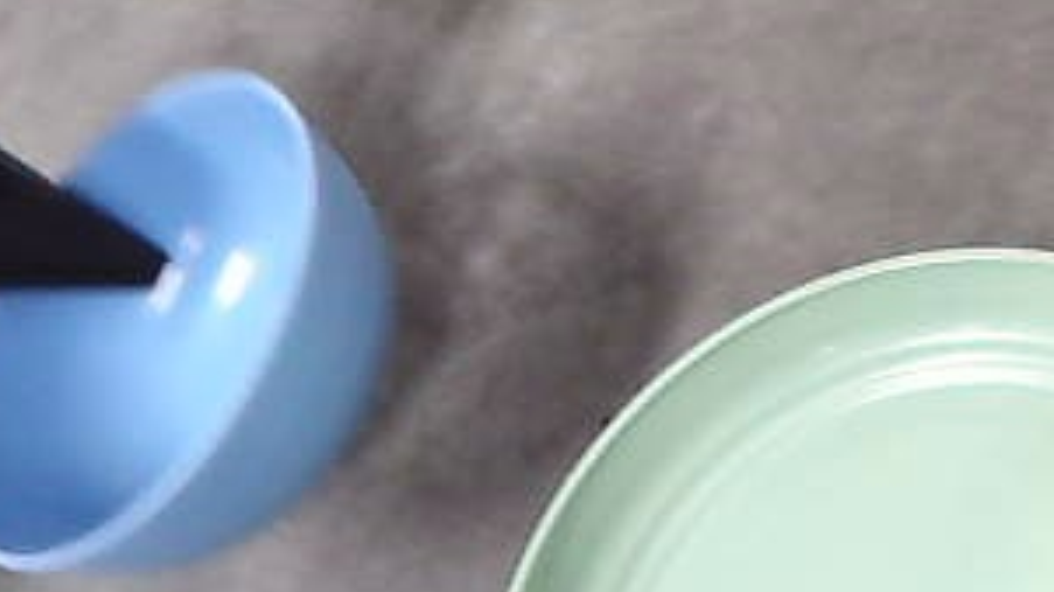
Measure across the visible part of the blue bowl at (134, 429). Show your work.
Actual size ≈ 13.0 cm
Edge pixels: (28, 570), (324, 144)
Size in the image = √((324 − 28)² + (570 − 144)²) = 519 px
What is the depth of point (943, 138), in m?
0.407
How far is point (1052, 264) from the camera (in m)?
0.344
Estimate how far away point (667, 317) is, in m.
0.427
